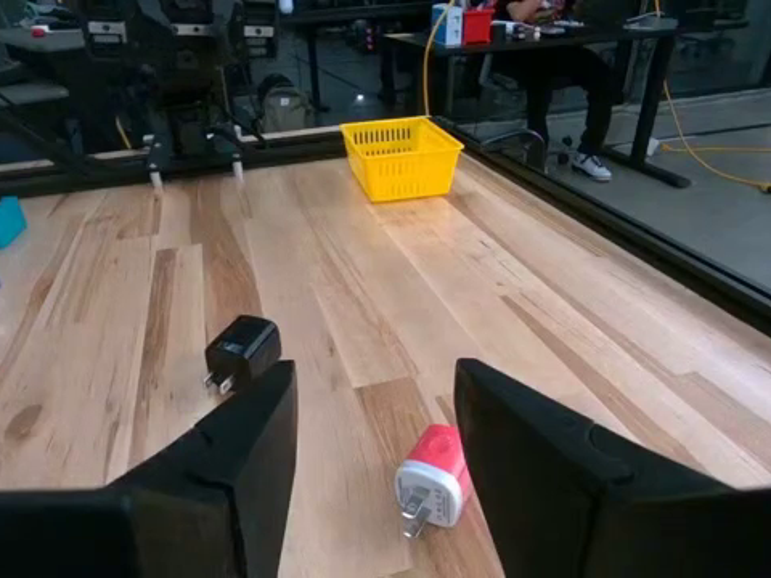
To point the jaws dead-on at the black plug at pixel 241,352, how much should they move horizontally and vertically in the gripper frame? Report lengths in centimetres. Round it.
Left by 7 cm, then down by 9 cm
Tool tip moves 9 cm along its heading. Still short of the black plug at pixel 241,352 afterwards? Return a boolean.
True
